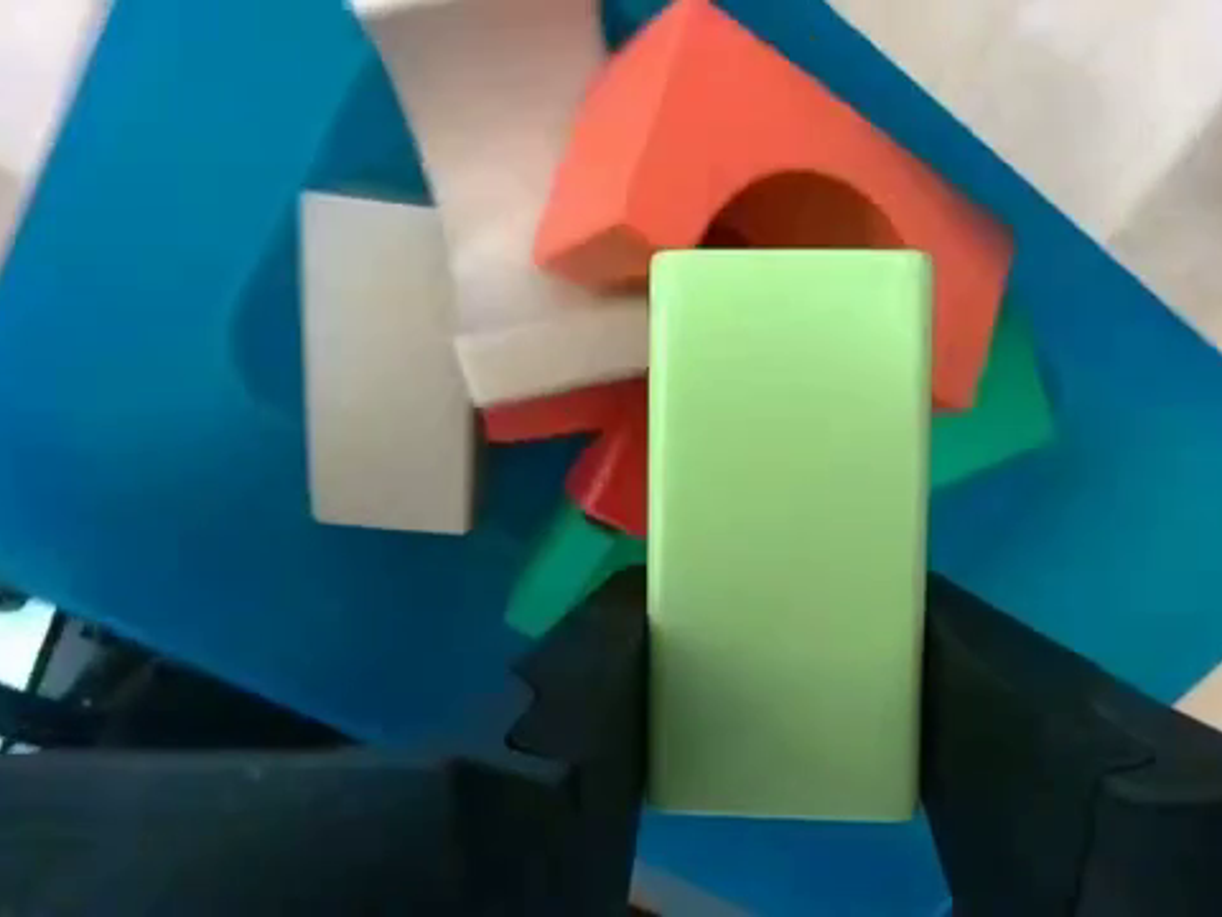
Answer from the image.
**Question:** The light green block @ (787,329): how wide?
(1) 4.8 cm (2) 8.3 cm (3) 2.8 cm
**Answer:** 3

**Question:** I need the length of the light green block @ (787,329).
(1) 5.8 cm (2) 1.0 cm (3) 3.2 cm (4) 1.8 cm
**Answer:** 1

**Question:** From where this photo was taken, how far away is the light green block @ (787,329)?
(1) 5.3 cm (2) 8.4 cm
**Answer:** 2

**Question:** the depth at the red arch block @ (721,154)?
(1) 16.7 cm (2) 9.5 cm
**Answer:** 2

